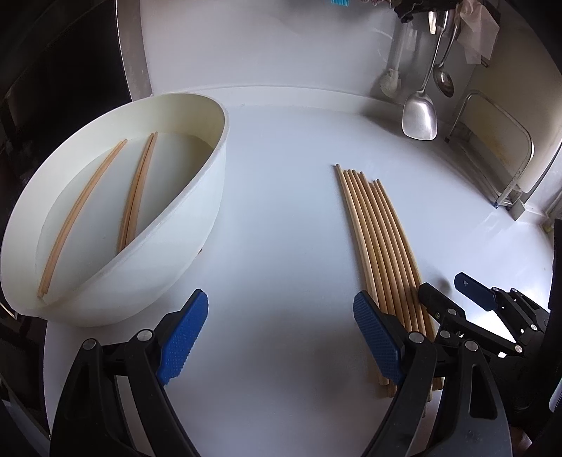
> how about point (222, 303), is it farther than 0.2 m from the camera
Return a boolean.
false
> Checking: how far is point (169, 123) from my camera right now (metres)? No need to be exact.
0.24 m
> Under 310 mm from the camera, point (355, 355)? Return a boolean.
true
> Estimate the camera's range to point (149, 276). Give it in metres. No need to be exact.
0.11 m
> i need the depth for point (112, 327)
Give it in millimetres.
128 mm
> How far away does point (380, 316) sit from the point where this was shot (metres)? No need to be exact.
0.09 m
